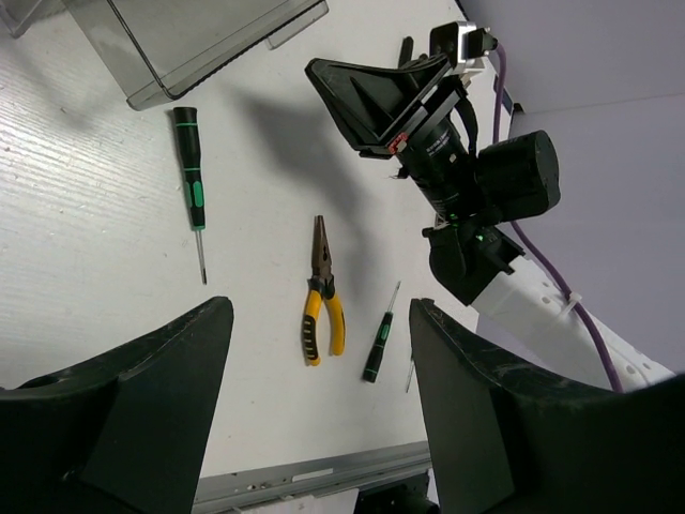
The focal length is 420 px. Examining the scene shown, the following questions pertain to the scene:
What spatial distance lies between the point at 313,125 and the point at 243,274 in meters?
0.179

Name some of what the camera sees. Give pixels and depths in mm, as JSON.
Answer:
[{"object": "black-and-green screwdriver", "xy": [193, 177], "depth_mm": 341}]

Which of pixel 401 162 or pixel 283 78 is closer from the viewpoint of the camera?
pixel 401 162

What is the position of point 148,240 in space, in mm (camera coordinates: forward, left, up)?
(328, 146, 16)

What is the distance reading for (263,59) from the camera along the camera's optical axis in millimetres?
396

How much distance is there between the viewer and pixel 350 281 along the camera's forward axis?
0.520 metres

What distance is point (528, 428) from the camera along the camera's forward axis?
5.7 centimetres

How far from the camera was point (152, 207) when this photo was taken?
32.9 centimetres

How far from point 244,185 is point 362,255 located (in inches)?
7.68

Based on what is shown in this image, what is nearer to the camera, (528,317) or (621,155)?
(528,317)

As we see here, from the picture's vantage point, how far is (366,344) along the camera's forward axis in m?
0.556

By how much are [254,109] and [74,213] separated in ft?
0.604

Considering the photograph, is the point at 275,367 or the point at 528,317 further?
the point at 275,367

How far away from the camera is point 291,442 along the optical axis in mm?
467

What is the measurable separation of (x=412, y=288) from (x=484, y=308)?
22.5 centimetres

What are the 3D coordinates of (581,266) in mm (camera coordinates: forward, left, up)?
(800, -475, -10)

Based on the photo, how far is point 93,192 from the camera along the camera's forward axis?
0.972 feet

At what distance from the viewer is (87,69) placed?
0.287 meters
